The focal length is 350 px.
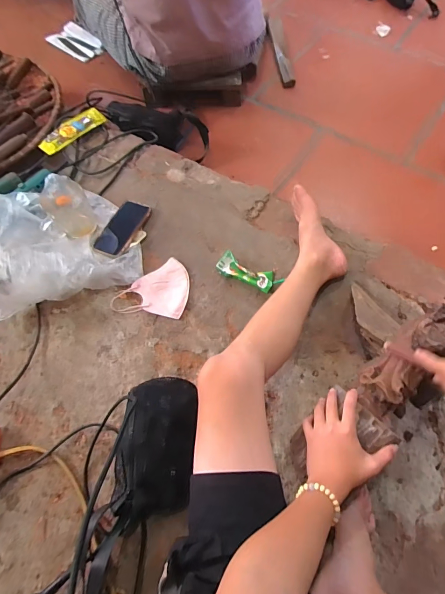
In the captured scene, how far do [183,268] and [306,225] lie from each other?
264mm

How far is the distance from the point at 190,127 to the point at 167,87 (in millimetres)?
130

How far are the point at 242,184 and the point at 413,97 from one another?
0.667 meters

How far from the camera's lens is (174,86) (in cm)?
94.7

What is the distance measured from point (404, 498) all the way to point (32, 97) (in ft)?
3.879

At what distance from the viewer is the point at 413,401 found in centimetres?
58.2

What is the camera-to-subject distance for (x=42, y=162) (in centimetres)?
83.0

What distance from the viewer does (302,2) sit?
122.9 centimetres

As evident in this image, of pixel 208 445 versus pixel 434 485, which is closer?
pixel 208 445

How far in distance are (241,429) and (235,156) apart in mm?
750

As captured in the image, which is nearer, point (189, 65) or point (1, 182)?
point (1, 182)

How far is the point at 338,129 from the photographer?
0.959 m

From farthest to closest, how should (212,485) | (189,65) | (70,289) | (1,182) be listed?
(189,65), (1,182), (70,289), (212,485)

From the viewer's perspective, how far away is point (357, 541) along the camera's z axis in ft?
1.522

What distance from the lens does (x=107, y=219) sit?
2.529ft

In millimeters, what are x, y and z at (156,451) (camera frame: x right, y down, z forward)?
(-95, 225, 527)

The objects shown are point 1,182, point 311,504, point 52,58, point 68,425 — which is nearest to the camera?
point 311,504

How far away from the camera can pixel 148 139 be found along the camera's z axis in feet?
2.865

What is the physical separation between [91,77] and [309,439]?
4.052ft

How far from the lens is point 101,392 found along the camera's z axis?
63.1 cm

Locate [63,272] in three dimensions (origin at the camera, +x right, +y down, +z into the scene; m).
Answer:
(-0.292, -0.048, 0.662)

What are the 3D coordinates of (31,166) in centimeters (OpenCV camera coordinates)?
(-44.0, -30.5, 82.2)

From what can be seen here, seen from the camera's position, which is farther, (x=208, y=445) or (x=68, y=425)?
(x=68, y=425)
